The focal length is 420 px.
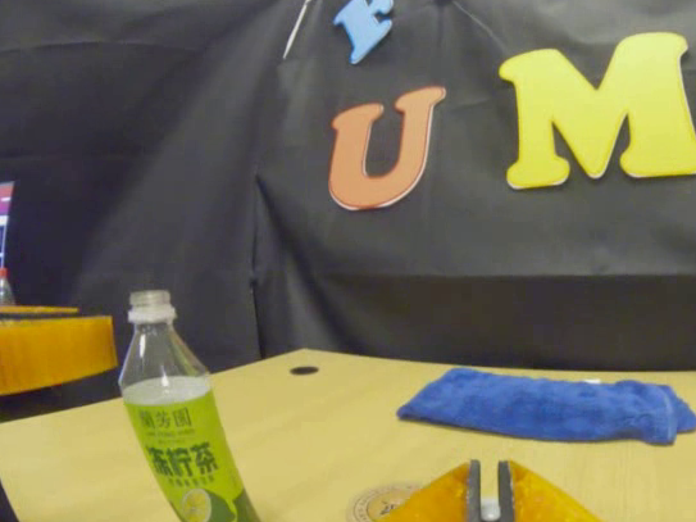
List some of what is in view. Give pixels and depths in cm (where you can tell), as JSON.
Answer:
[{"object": "coaster", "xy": [381, 505]}, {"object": "bottle", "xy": [191, 427], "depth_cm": 21.8}]

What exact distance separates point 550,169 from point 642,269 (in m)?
0.24

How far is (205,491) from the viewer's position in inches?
8.45

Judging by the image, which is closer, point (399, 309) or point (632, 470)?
point (632, 470)

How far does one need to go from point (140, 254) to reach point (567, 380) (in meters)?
1.00

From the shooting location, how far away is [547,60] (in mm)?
636

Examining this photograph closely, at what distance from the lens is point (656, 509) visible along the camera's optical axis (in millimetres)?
192

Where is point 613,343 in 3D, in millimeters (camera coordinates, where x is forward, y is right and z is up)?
(549, 406, -139)

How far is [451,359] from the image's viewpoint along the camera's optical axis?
0.77 metres

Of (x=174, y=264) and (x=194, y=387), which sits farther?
(x=174, y=264)

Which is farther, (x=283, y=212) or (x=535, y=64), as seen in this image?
(x=283, y=212)

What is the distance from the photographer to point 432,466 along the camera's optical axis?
1.138ft

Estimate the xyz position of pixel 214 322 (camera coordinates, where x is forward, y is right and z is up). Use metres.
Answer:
(1.088, -0.365, -0.169)

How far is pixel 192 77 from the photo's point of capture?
1096 millimetres

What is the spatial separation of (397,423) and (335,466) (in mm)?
127

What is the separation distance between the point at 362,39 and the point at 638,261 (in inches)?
38.05

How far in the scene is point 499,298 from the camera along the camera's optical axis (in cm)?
68.3

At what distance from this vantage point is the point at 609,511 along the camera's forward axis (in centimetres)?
21.2
